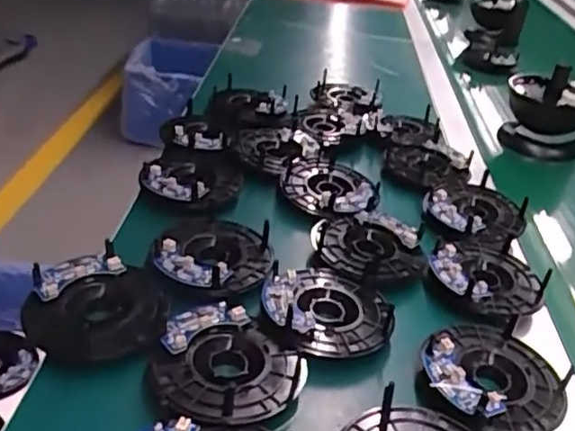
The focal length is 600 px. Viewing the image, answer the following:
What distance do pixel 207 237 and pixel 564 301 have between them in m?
0.326

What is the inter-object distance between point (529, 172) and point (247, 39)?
20.58 inches

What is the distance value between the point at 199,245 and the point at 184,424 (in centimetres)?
19.0

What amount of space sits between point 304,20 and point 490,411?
1.047m

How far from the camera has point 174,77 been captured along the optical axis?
2239 millimetres

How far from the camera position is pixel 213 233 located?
54.4 cm

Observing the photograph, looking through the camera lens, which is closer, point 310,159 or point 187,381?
point 187,381

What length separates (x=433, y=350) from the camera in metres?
0.427

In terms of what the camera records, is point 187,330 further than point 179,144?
No

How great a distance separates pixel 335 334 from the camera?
0.442 meters

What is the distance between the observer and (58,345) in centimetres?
42.5

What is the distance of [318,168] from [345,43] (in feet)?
2.997

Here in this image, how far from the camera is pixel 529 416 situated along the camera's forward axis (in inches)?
15.46

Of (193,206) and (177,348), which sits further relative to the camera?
(193,206)

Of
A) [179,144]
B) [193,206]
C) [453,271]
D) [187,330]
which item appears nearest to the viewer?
[187,330]

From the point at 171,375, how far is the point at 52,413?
0.259 feet

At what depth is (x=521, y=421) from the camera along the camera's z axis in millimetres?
387

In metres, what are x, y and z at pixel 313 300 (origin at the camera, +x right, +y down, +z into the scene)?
(0.021, 0.067, 0.478)

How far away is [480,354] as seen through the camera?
445 mm

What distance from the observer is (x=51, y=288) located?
1.448 ft

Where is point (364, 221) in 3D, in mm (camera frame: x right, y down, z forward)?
(74, 6, 574)

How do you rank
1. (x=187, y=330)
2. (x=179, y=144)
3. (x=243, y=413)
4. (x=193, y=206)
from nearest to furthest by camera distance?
(x=243, y=413), (x=187, y=330), (x=193, y=206), (x=179, y=144)

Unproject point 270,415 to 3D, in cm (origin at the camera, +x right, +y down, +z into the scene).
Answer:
(-1.1, 12.6, 38.2)
